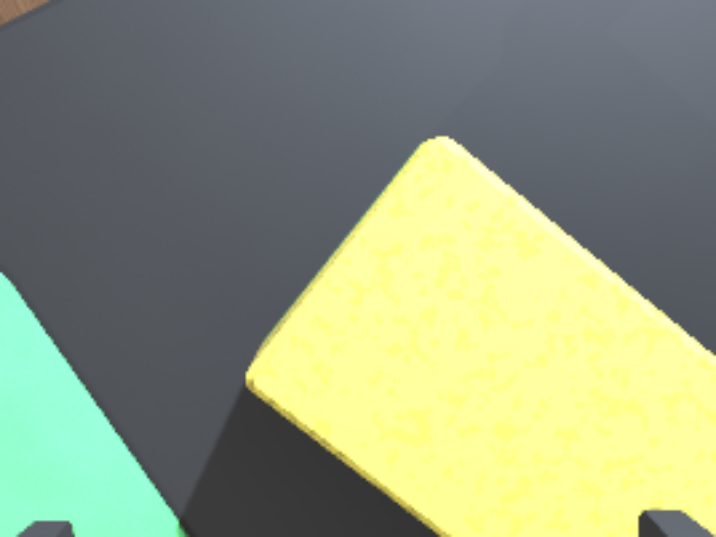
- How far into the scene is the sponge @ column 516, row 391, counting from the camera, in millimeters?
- About 171 mm from the camera.
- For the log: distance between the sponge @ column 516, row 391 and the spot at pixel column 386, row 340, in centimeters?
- Approximately 2.9 cm.
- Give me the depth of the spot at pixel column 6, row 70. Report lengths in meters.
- 0.197 m or so.
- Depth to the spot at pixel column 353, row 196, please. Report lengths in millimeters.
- Close to 201 mm.
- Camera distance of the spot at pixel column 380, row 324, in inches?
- Its depth is about 6.7 in.
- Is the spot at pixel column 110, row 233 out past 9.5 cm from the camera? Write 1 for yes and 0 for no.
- 1
